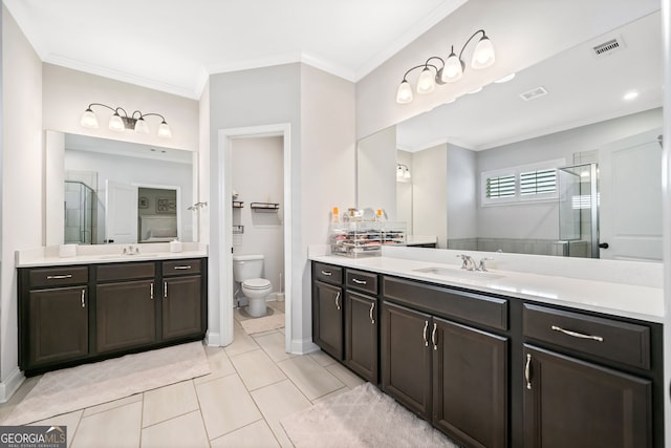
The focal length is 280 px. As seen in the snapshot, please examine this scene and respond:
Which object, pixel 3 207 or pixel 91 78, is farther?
pixel 91 78

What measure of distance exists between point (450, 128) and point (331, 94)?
127cm

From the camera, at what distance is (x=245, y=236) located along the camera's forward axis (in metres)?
4.06

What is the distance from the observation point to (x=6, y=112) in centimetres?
192

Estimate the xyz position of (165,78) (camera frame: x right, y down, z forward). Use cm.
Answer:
(-181, -155, 295)

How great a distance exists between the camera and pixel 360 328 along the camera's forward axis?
2.05 meters

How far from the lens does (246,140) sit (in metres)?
4.06

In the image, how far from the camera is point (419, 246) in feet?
7.88

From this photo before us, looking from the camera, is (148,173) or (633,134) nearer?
(633,134)

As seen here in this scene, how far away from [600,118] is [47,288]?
385 centimetres

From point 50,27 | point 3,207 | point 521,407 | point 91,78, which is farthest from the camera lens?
point 91,78

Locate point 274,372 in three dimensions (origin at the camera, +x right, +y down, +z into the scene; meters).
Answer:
(-0.49, 1.19, 2.22)

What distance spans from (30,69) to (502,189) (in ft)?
12.5

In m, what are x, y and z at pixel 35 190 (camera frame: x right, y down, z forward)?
(-2.52, -0.28, 2.33)

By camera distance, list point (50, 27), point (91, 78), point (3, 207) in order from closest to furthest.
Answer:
1. point (3, 207)
2. point (50, 27)
3. point (91, 78)

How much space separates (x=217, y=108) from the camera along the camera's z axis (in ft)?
8.97

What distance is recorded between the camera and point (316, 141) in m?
2.66

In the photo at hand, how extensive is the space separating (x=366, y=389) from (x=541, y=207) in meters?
1.67

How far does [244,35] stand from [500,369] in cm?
291

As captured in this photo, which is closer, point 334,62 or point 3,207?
point 3,207

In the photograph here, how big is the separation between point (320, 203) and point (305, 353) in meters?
1.40

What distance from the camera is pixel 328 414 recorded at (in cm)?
171

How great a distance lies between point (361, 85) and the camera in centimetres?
289
